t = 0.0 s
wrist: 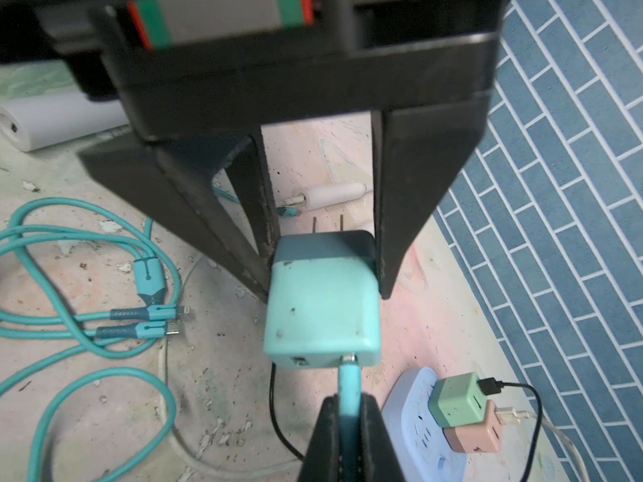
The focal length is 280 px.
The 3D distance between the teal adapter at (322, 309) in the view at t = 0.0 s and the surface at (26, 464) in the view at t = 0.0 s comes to 15 cm.
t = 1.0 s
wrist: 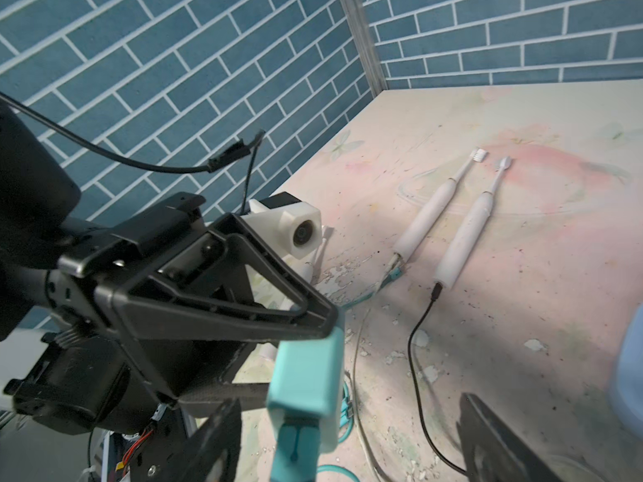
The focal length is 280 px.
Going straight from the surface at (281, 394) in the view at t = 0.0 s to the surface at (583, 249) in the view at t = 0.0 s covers 57 cm.
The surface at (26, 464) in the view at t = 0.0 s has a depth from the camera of 13 cm.
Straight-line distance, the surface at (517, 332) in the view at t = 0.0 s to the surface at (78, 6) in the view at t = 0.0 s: 71 cm.
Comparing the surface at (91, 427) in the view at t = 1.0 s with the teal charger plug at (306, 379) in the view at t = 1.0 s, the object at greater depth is the surface at (91, 427) in the view at t = 1.0 s.
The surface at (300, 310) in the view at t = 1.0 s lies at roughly 12 cm from the camera.
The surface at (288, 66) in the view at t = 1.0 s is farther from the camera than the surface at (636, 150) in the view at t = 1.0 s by 35 cm.
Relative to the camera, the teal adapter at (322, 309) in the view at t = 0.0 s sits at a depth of 10 cm.
